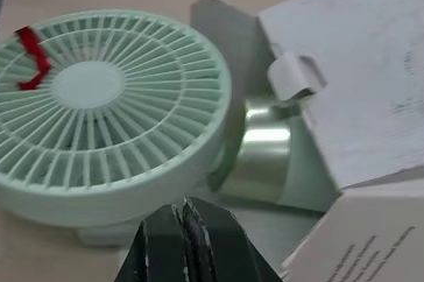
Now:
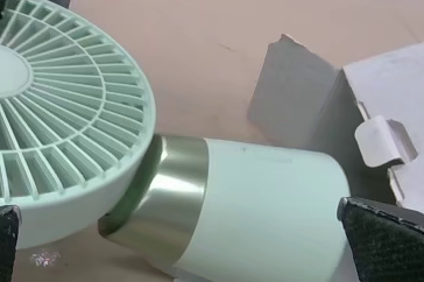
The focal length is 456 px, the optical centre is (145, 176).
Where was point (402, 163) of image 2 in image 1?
[312, 94]
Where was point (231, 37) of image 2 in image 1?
[167, 7]
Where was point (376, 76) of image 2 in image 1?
[290, 17]
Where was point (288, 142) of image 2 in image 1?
hidden
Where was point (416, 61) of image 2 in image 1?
out of view
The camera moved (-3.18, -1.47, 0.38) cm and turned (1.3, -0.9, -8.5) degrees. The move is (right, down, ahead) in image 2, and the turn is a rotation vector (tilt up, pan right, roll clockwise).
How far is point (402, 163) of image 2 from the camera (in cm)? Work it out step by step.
In image 1: (312, 94)
Lens distortion: small
With the camera's turn undone = (312, 94) rotated by (-1.3, 0.9, 8.5) degrees = (329, 130)
Disparity in x = 329 - 402 = -73 px
Pixels from centre = 329 - 145 = 184 px
Depth = (focal length · move right - pixels from centre · move ahead) / disparity = (456 · (-3.18) - 184 · 0.38) / (-73) = (-1450.08 - 69.92) / (-73) = -1520 / (-73) = 20.8 cm
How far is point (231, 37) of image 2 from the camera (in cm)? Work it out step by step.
In image 1: (167, 7)
Lens distortion: small
With the camera's turn undone = (167, 7) rotated by (-1.3, 0.9, 8.5) degrees = (198, 24)
Disparity in x = 198 - 231 = -33 px
Pixels from centre = 198 - 145 = 53 px
Depth = (focal length · move right - pixels from centre · move ahead) / disparity = (456 · (-3.18) - 53 · 0.38) / (-33) = (-1450.08 - 20.14) / (-33) = -1470.22 / (-33) = 44.6 cm
